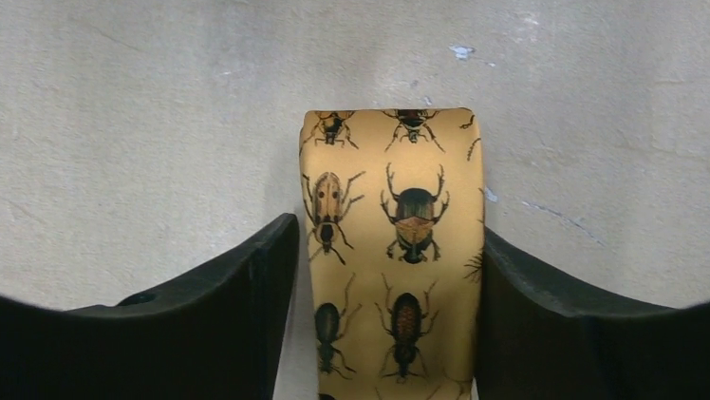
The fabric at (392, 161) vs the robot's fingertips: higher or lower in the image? The fabric at (392, 161) is higher in the image.
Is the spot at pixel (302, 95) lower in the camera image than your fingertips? No.
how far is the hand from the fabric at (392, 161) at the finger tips The fabric at (392, 161) is 0.046 meters away.
